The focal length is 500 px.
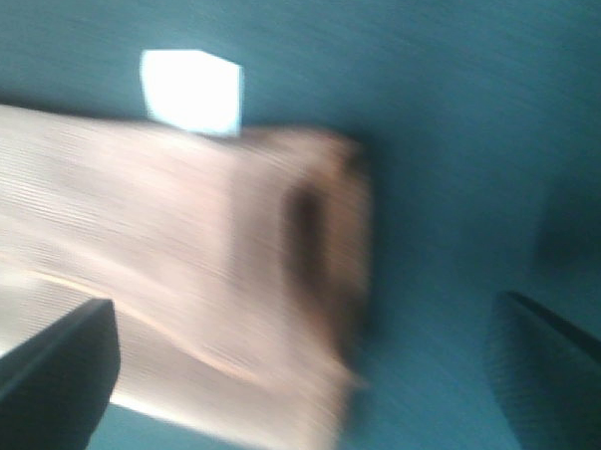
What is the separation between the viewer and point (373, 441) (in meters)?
0.17

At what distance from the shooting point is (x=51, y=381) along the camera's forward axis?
9.2cm

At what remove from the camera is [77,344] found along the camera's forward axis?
3.93 inches

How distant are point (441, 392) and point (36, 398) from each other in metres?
0.11

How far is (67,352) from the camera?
0.10m

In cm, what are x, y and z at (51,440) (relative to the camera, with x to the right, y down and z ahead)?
(-4.5, 3.9, 9.2)

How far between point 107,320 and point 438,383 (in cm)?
9.9

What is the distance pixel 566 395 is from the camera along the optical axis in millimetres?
91

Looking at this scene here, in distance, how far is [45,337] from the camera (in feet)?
0.32

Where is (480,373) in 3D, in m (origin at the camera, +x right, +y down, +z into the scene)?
(0.054, 0.044, 0.151)

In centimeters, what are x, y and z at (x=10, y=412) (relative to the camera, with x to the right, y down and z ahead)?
(-4.5, 2.9, 7.9)

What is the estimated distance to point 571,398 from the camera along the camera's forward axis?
0.09m

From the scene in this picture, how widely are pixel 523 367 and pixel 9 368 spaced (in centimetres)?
9.7

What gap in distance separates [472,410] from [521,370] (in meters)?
0.06

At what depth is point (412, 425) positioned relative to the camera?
161 mm

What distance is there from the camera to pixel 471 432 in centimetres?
15.6

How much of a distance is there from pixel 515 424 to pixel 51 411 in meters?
0.09
